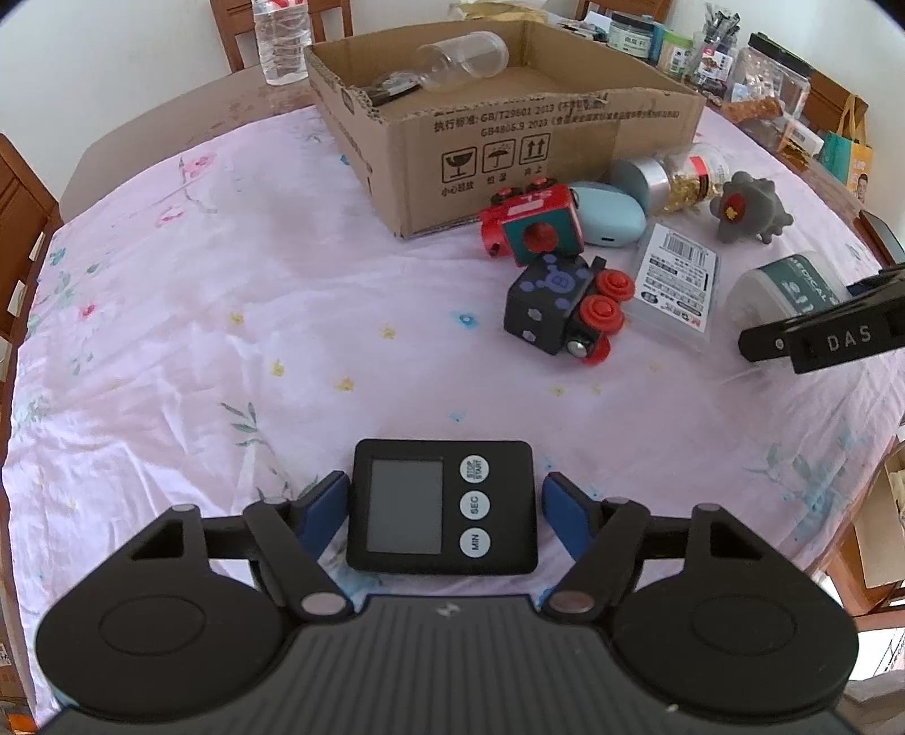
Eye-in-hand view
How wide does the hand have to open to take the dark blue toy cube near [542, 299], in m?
0.029
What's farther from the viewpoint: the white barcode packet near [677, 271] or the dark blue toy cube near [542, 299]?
white barcode packet
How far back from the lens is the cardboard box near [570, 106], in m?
0.190
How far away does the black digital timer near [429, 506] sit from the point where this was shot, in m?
0.145
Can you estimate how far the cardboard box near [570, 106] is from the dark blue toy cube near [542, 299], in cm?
12.2
